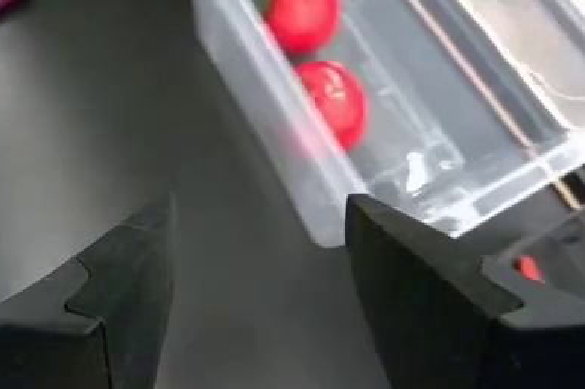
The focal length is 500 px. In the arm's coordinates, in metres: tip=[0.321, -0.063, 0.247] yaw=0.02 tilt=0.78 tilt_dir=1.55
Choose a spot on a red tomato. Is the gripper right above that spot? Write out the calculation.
Red tomato: pixel (336, 91)
Where the gripper would land: (231, 313)
Error right in the picture ≈ 0.071 m
Error up in the picture ≈ 0.140 m
Picture right, in the arm's axes = (cos(yaw), sin(yaw)) = (cos(0.02), sin(0.02)) = (1.000, 0.020)
Picture up, in the arm's axes = (-sin(yaw), cos(yaw)) = (-0.020, 1.000)
Move = error right · picture right + error up · picture up = 0.071 · (1.000, 0.020) + 0.140 · (-0.020, 1.000) = (0.068, 0.141) m
New position = tip + move = (0.321, -0.063) + (0.068, 0.141) = (0.389, 0.078) m
Distance to move = √(0.068² + 0.141²) = 0.157 m
Lined up (within 0.02 m)? 0.157 ≥ 0.02, so no
